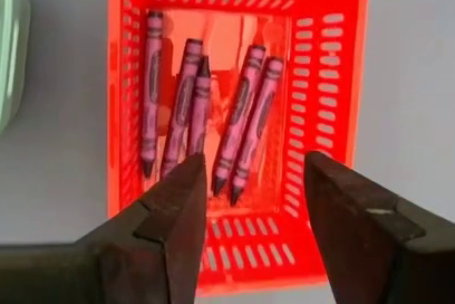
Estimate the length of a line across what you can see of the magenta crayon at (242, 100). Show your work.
Real size ≈ 9.1 cm
Edges: (216, 195), (258, 46)
Apparent size = √((258 − 216)² + (195 − 46)²) = 155 px
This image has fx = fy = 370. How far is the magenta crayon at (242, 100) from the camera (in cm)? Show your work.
Distance from the camera = focal length × real size ÷ apparent size = 370 × 9.1 ÷ 155 = 21.7 cm
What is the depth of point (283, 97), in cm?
22.1
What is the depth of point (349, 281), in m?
0.077
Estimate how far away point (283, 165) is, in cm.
22.6
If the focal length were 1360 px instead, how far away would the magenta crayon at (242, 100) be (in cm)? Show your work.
Distance from the camera = focal length × real size ÷ apparent size = 1360 × 9.1 ÷ 155 = 79.8 cm
